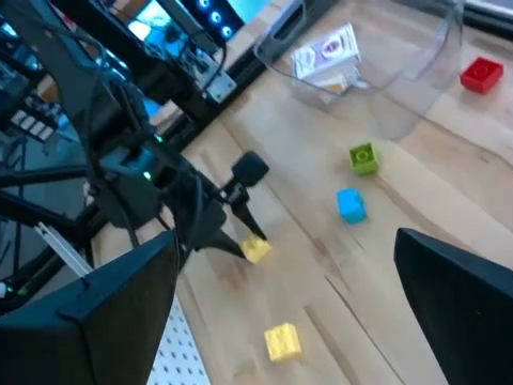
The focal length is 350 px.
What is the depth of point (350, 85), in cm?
52.7
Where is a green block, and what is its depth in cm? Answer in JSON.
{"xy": [362, 154], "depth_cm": 44.2}
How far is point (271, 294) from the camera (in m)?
0.45
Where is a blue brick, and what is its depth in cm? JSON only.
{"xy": [351, 201], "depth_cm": 40.7}
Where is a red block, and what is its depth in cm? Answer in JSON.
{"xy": [481, 75], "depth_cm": 40.0}
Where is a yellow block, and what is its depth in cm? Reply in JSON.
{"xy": [283, 347], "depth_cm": 38.3}
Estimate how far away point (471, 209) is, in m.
0.36
